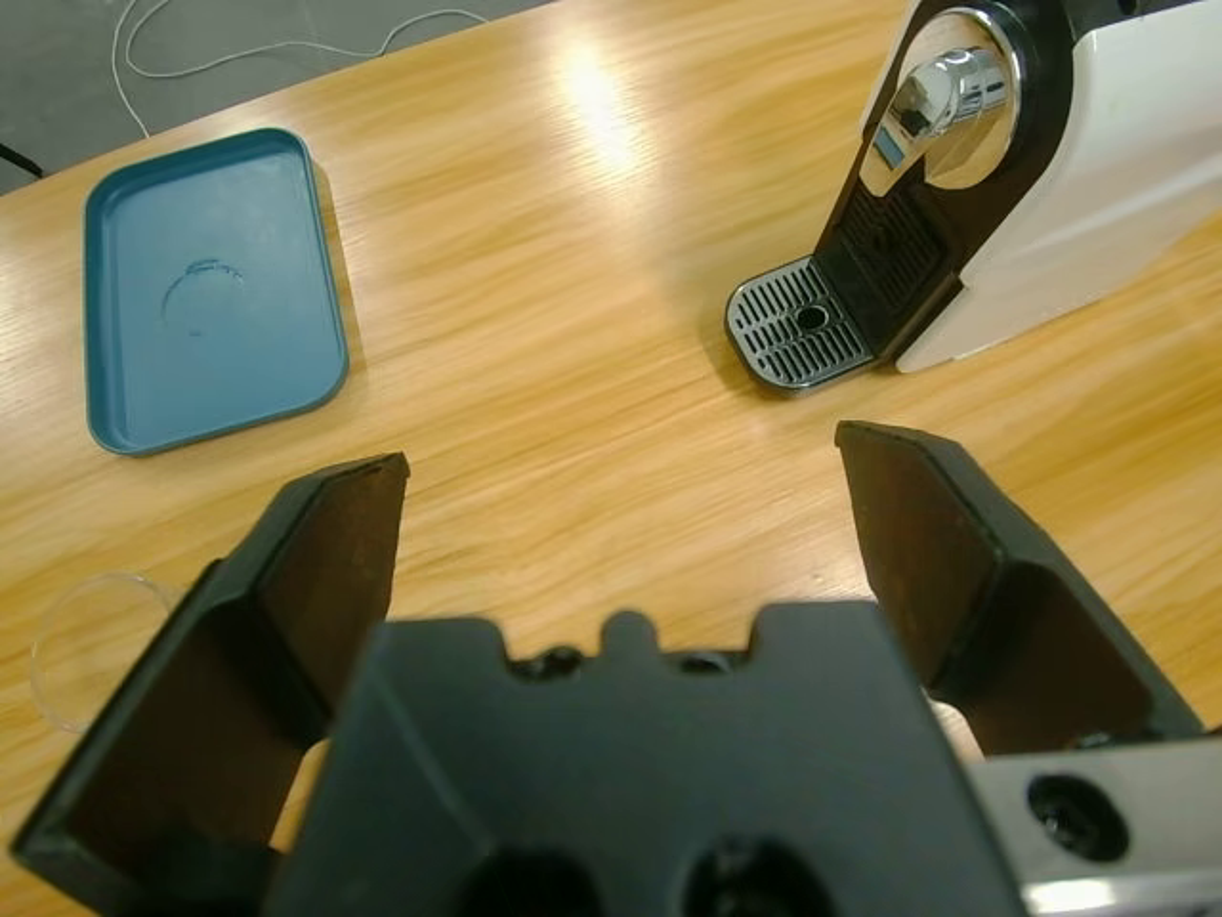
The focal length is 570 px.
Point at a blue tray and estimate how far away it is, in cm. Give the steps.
Location: (214, 329)
Edges: (85, 313), (329, 267)
Apparent size = √((329 - 85)² + (313 - 267)²) = 248 px
True size ≈ 16.9 cm
Depth = focal length × true size / apparent size = 570 × 16.9 / 248 = 38.8 cm
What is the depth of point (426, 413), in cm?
37.5
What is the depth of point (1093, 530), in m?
0.352
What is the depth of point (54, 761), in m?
0.317
